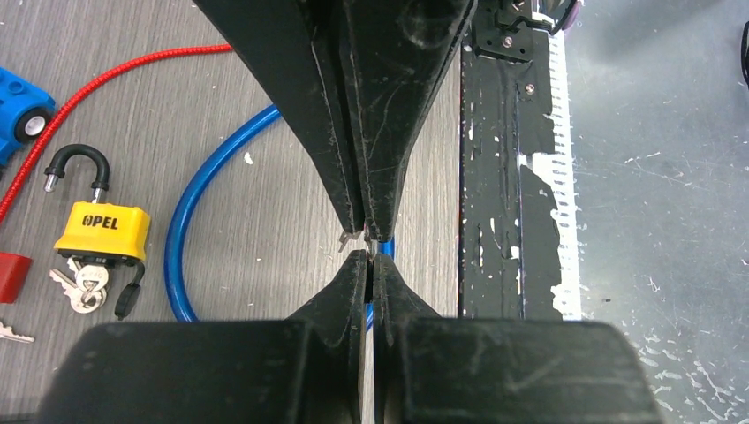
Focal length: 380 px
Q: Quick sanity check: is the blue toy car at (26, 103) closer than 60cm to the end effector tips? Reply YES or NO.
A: YES
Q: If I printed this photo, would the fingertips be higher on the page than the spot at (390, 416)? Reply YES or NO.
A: YES
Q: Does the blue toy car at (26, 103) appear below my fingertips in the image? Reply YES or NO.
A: NO
